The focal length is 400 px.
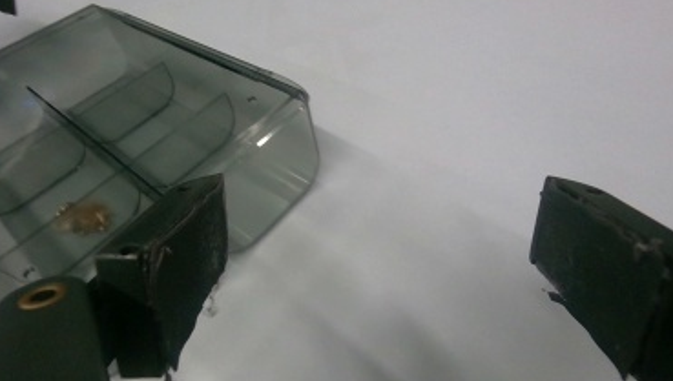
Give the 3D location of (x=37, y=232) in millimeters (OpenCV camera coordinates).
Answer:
(-143, 20, 189)

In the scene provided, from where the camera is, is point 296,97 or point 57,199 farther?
point 57,199

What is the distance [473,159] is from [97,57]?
238mm

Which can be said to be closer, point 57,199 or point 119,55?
point 57,199

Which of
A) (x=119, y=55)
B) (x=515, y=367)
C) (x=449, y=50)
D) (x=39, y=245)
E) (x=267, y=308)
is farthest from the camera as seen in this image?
(x=119, y=55)

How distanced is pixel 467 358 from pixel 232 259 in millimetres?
98

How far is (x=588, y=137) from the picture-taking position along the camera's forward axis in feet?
0.59

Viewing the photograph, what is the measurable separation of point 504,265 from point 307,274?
0.248 feet

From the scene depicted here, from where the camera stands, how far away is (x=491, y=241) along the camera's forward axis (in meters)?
0.15

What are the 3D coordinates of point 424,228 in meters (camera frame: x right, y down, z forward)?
(0.036, 0.016, 0.163)

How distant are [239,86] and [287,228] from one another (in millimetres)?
70

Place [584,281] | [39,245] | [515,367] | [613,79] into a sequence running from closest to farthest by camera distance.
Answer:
[584,281] < [515,367] < [39,245] < [613,79]

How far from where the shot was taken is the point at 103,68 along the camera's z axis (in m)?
0.26

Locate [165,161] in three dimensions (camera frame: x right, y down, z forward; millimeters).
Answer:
(-91, -16, 209)

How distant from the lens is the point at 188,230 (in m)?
0.08

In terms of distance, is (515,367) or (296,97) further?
(296,97)

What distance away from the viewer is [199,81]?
0.21 m

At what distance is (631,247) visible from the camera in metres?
0.07

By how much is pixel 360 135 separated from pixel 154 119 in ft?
0.41

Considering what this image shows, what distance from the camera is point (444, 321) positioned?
0.456 ft

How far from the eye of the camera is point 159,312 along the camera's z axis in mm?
67

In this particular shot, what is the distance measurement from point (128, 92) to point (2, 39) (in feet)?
0.65

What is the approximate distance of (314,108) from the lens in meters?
0.22
